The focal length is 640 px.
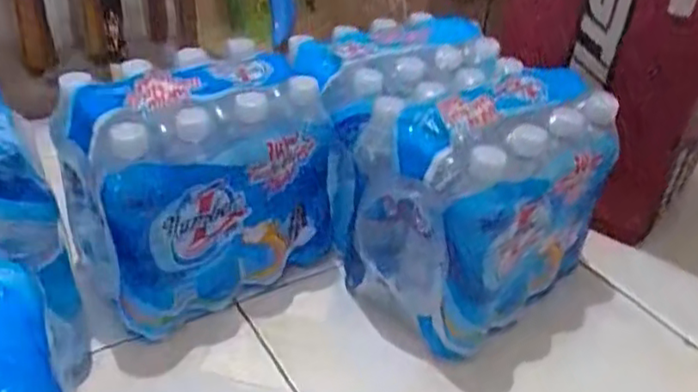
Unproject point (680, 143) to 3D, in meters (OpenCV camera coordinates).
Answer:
(0.404, -0.063, 0.781)

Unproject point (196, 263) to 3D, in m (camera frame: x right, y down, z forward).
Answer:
(-0.151, 0.067, 0.633)

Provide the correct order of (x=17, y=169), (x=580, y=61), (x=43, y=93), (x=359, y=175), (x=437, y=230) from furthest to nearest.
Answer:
(x=43, y=93)
(x=580, y=61)
(x=359, y=175)
(x=437, y=230)
(x=17, y=169)

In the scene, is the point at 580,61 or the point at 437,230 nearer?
the point at 437,230

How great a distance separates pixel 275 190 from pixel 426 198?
15.7 centimetres

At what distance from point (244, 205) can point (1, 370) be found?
0.952 feet

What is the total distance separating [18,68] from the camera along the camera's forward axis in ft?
3.454

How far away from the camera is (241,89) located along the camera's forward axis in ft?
2.216

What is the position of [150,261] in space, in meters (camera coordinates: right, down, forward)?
(-0.188, 0.062, 0.608)

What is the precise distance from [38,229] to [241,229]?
19.2 cm

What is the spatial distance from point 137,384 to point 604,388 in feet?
1.475

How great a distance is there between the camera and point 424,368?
2.131 feet

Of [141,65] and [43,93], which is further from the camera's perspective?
[43,93]

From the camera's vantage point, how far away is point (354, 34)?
0.780m

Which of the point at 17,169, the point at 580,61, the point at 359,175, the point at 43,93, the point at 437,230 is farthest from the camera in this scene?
the point at 43,93

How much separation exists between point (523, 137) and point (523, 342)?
0.218 meters

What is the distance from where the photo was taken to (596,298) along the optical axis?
721 mm

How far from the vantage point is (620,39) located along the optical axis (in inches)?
29.76

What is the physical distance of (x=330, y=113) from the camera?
697mm

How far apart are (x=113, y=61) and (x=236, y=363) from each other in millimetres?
579

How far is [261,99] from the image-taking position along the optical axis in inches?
25.53

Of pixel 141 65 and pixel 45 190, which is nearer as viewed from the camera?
pixel 45 190

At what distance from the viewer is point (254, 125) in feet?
2.069
